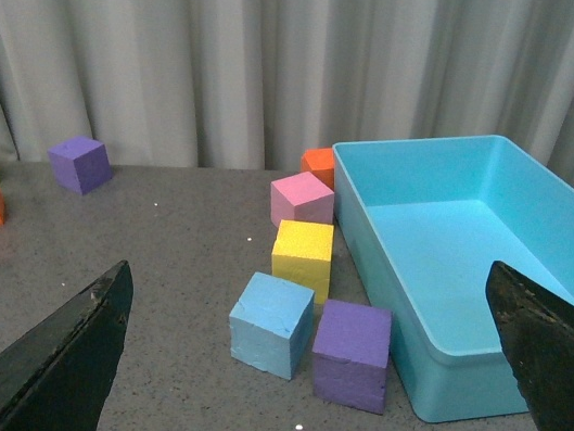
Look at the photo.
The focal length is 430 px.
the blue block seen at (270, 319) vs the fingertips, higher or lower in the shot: lower
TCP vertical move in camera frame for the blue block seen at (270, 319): down
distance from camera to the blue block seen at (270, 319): 14.6 in
